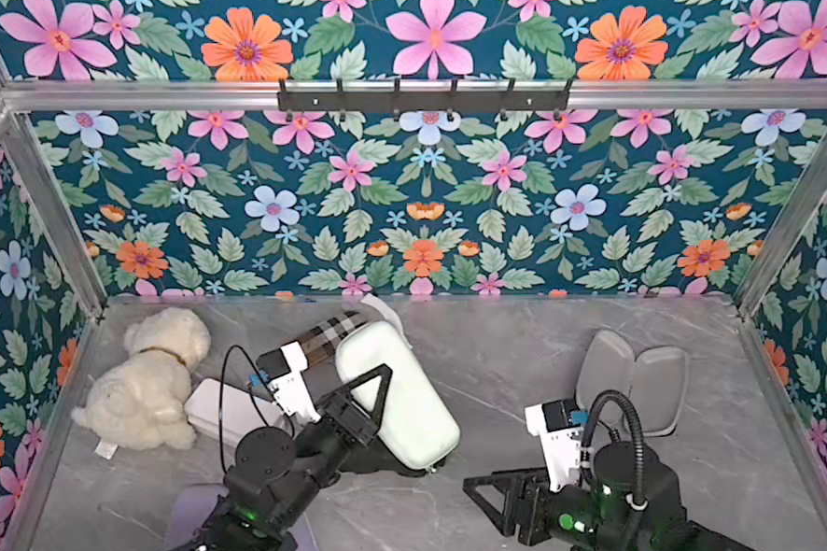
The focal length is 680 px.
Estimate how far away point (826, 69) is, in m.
0.940
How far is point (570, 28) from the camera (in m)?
0.896
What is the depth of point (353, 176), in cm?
107.5
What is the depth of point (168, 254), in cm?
119.0
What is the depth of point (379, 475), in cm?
99.2
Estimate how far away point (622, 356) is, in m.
1.140
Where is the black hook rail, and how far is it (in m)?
(455, 101), 0.943 m
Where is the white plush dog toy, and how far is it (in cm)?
(136, 399), 98.1 cm
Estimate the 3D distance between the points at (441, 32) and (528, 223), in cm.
35.7
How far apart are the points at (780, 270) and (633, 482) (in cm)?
81.6
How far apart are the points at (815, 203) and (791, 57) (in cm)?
25.3
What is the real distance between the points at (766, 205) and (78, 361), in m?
1.198
